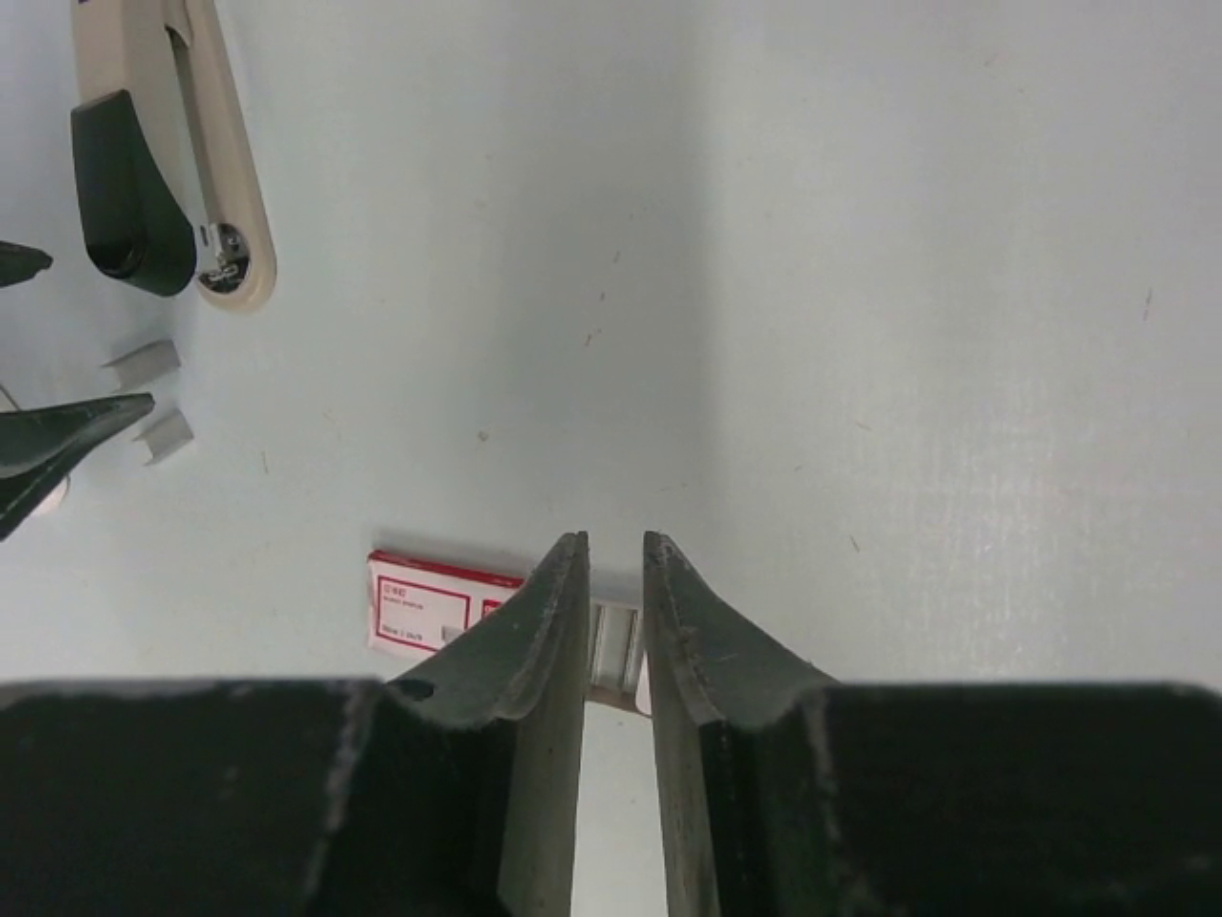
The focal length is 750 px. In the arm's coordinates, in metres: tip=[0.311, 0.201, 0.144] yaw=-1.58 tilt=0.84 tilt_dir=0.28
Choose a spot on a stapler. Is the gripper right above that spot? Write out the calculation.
Stapler: pixel (167, 182)
Going straight down, the gripper lands at: (721, 479)
Gap right in the image ≈ -0.190 m
Gap up in the image ≈ 0.106 m
Image right, in the arm's axes = (cos(yaw), sin(yaw)) = (cos(-1.58), sin(-1.58)) = (-0.009, -1.000)
Image up, in the arm's axes = (-sin(yaw), cos(yaw)) = (1.000, -0.009)
Move = gap right × image right + gap up × image up = -0.190 × (-0.009, -1.000) + 0.106 × (1.000, -0.009) = (0.108, 0.189) m
Target = tip + move = (0.311, 0.201) + (0.108, 0.189) = (0.419, 0.390) m
Distance to move = √(0.108² + 0.189²) = 0.218 m
Lined up (within 0.02 m)? 0.218 ≥ 0.02, so no
